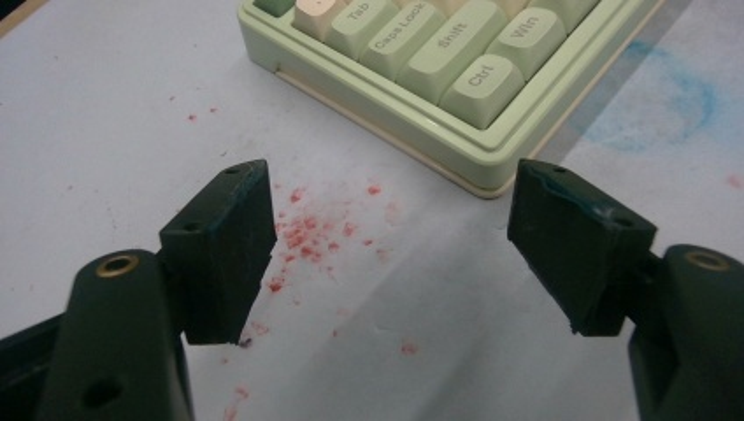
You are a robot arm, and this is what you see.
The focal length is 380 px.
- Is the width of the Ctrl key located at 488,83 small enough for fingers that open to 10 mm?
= Nope
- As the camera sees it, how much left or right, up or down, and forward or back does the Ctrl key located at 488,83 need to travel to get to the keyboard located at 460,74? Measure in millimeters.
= left: 6; up: 6; forward: 10
